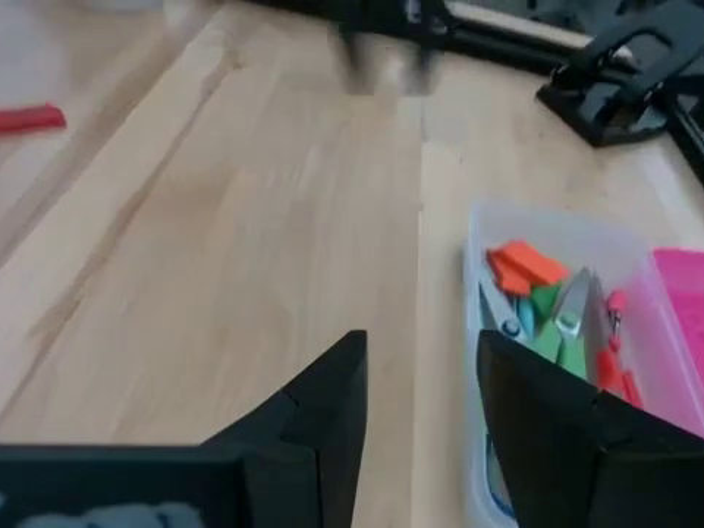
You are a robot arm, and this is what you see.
Could you estimate how far the point at (326, 471) is from the camera? Give it in centimetres. 6.2 centimetres
Any idea how far the point at (647, 345) is from the point at (675, 238)? Give it in centimetres. 16.6 centimetres
What's the distance from my viewpoint to the point at (675, 238)? Give it in centimetres. 39.9 centimetres
